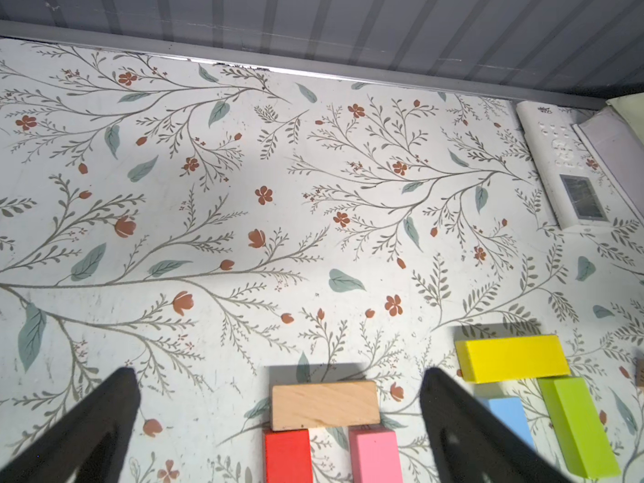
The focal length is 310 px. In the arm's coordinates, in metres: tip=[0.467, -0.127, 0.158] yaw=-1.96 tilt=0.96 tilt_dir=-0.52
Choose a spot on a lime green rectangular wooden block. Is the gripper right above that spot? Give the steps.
Lime green rectangular wooden block: pixel (591, 461)
Going straight down, the gripper lands at: (239, 379)
Error right in the picture ≈ 0.260 m
Error up in the picture ≈ -0.050 m
Picture right, in the arm's axes = (cos(yaw), sin(yaw)) = (cos(-1.96), sin(-1.96)) = (-0.379, -0.925)
Picture up, in the arm's axes = (-sin(yaw), cos(yaw)) = (0.925, -0.379)
Move = error right × picture right + error up × picture up = 0.260 × (-0.379, -0.925) + (-0.050) × (0.925, -0.379) = (-0.145, -0.222) m
Goal = tip + move = (0.467, -0.127) + (-0.145, -0.222) = (0.322, -0.349) m
Length of the move = √((-0.145)² + (-0.222)²) = 0.265 m
Lined up (within 0.02 m)? 0.265 ≥ 0.02, so no
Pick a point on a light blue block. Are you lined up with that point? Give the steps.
Light blue block: pixel (505, 407)
Going straight down, the gripper lands at: (239, 379)
Error right in the picture ≈ 0.198 m
Error up in the picture ≈ -0.017 m
Picture right, in the arm's axes = (cos(yaw), sin(yaw)) = (cos(-1.96), sin(-1.96)) = (-0.379, -0.925)
Picture up, in the arm's axes = (-sin(yaw), cos(yaw)) = (0.925, -0.379)
Move = error right × picture right + error up × picture up = 0.198 × (-0.379, -0.925) + (-0.017) × (0.925, -0.379) = (-0.091, -0.177) m
Goal = tip + move = (0.467, -0.127) + (-0.091, -0.177) = (0.376, -0.304) m
Length of the move = √((-0.091)² + (-0.177)²) = 0.199 m
Lined up (within 0.02 m)? 0.199 ≥ 0.02, so no
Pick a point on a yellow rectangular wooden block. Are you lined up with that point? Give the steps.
Yellow rectangular wooden block: pixel (496, 360)
Going straight down, the gripper lands at: (239, 379)
Error right in the picture ≈ 0.201 m
Error up in the picture ≈ 0.013 m
Picture right, in the arm's axes = (cos(yaw), sin(yaw)) = (cos(-1.96), sin(-1.96)) = (-0.379, -0.925)
Picture up, in the arm's axes = (-sin(yaw), cos(yaw)) = (0.925, -0.379)
Move = error right × picture right + error up × picture up = 0.201 × (-0.379, -0.925) + 0.013 × (0.925, -0.379) = (-0.064, -0.191) m
Goal = tip + move = (0.467, -0.127) + (-0.064, -0.191) = (0.403, -0.318) m
Length of the move = √((-0.064)² + (-0.191)²) = 0.201 m
Lined up (within 0.02 m)? 0.201 ≥ 0.02, so no
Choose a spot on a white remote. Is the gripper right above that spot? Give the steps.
White remote: pixel (566, 165)
Going straight down, the gripper lands at: (239, 379)
Error right in the picture ≈ 0.347 m
Error up in the picture ≈ 0.197 m
Picture right, in the arm's axes = (cos(yaw), sin(yaw)) = (cos(-1.96), sin(-1.96)) = (-0.379, -0.925)
Picture up, in the arm's axes = (-sin(yaw), cos(yaw)) = (0.925, -0.379)
Move = error right × picture right + error up × picture up = 0.347 × (-0.379, -0.925) + 0.197 × (0.925, -0.379) = (0.051, -0.396) m
Goal = tip + move = (0.467, -0.127) + (0.051, -0.396) = (0.518, -0.523) m
Length of the move = √(0.051² + (-0.396)²) = 0.399 m
Lined up (within 0.02 m)? 0.399 ≥ 0.02, so no
